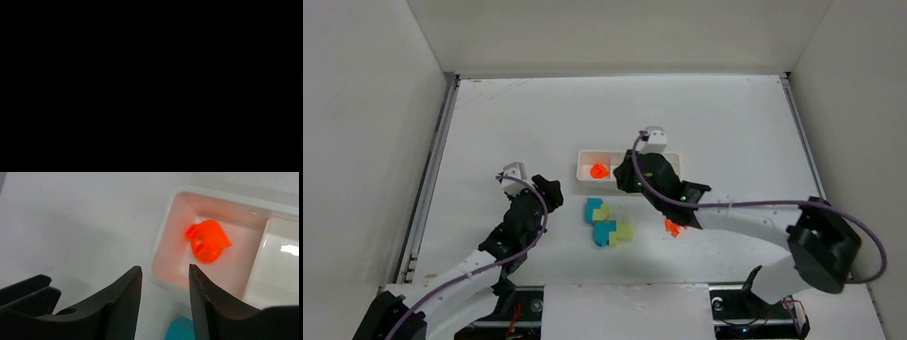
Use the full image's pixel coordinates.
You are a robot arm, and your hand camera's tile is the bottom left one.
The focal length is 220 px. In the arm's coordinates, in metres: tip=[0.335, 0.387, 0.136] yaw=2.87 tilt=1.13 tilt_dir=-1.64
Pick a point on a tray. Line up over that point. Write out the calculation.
Tray: pixel (162, 241)
Where the gripper would land: (205, 276)
Error right in the picture ≈ -0.024 m
Error up in the picture ≈ 0.032 m
Picture right, in the arm's axes = (cos(yaw), sin(yaw)) = (cos(2.87), sin(2.87)) = (-0.963, 0.268)
Picture up, in the arm's axes = (-sin(yaw), cos(yaw)) = (-0.268, -0.963)
Move = error right × picture right + error up × picture up = -0.024 × (-0.963, 0.268) + 0.032 × (-0.268, -0.963) = (0.015, -0.037) m
Target = tip + move = (0.335, 0.387) + (0.015, -0.037) = (0.350, 0.350) m
Length of the move = √(0.015² + (-0.037)²) = 0.040 m
Already lined up (within 0.02 m)? 0.040 ≥ 0.02, so no
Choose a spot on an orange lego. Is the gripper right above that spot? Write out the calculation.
Orange lego: pixel (209, 241)
Where the gripper would land: (205, 276)
Error right in the picture ≈ 0.010 m
Error up in the picture ≈ 0.037 m
Picture right, in the arm's axes = (cos(yaw), sin(yaw)) = (cos(2.87), sin(2.87)) = (-0.963, 0.268)
Picture up, in the arm's axes = (-sin(yaw), cos(yaw)) = (-0.268, -0.963)
Move = error right × picture right + error up × picture up = 0.010 × (-0.963, 0.268) + 0.037 × (-0.268, -0.963) = (-0.020, -0.033) m
Target = tip + move = (0.335, 0.387) + (-0.020, -0.033) = (0.315, 0.354) m
Length of the move = √((-0.020)² + (-0.033)²) = 0.039 m
Lined up (within 0.02 m)? 0.039 ≥ 0.02, so no
